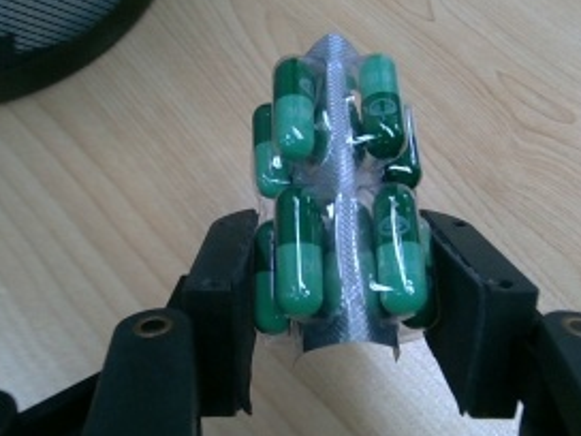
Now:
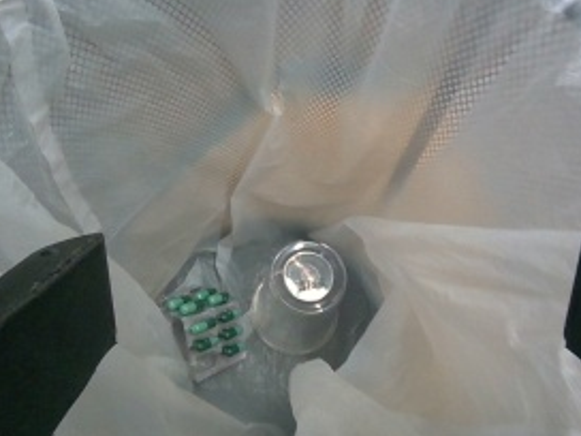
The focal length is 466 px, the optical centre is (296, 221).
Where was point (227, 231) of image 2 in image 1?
out of view
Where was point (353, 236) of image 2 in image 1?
out of view
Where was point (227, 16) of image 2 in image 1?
out of view
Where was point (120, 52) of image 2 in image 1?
out of view
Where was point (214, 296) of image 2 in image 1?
out of view
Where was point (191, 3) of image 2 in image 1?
out of view
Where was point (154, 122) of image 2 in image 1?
out of view
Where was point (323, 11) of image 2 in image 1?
out of view
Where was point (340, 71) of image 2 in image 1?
out of view
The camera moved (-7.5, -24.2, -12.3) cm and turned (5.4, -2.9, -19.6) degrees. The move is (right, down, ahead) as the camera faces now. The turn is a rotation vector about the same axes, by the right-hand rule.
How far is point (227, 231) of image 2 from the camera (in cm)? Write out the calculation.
Same point in image 1: out of view, so can't triangulate
Depth by eye ~ 36.6 cm
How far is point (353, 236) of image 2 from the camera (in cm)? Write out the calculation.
Same point in image 1: out of view, so can't triangulate
Depth by eye ~ 28.7 cm
